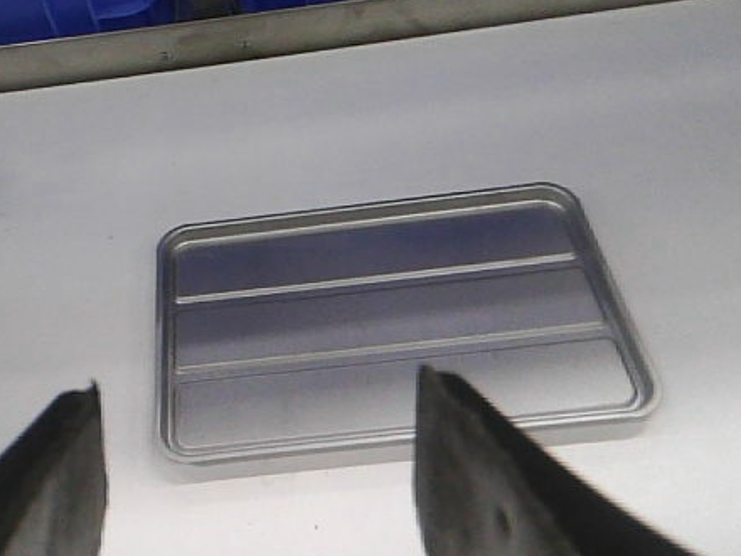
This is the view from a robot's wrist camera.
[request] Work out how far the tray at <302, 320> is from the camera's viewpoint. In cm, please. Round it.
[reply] 43 cm
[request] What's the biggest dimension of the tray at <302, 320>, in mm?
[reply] 234 mm
